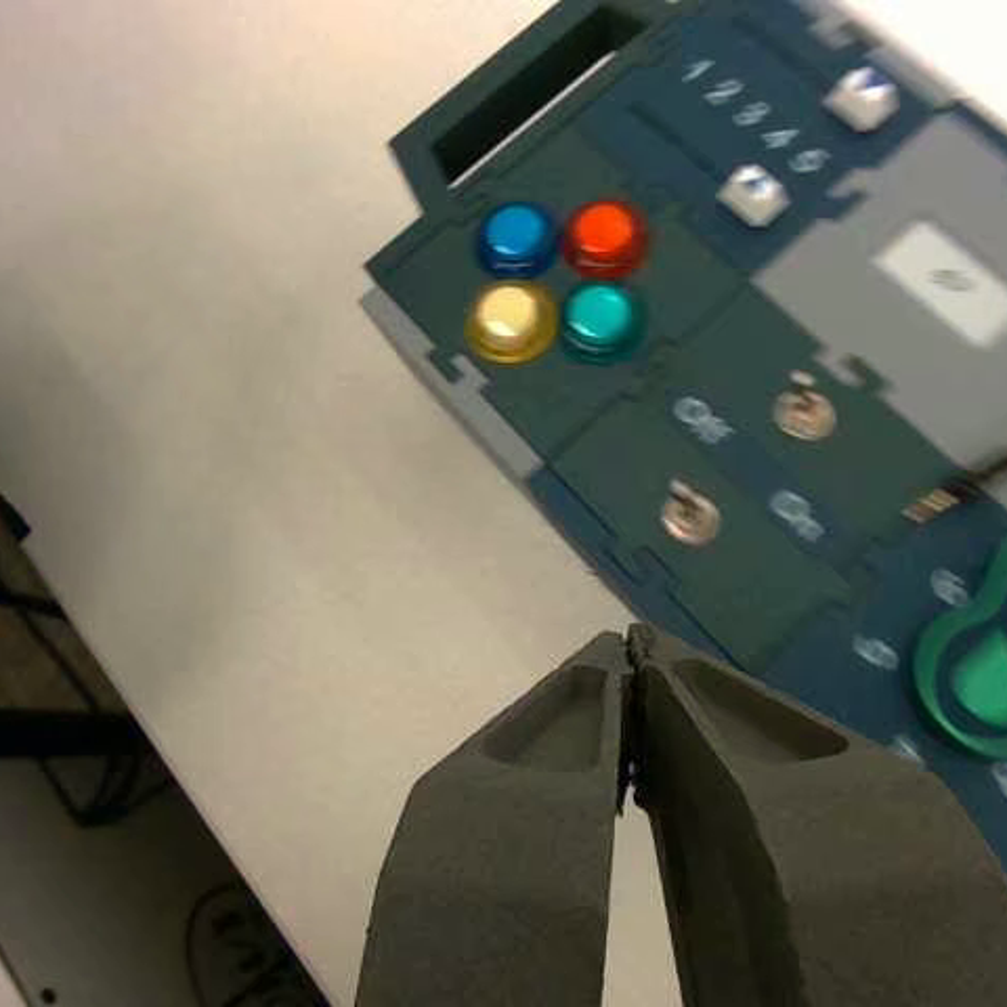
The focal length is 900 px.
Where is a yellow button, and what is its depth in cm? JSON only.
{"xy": [510, 330], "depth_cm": 32.1}
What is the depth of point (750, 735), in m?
0.096
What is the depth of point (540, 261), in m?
0.332
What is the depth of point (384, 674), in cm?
38.8
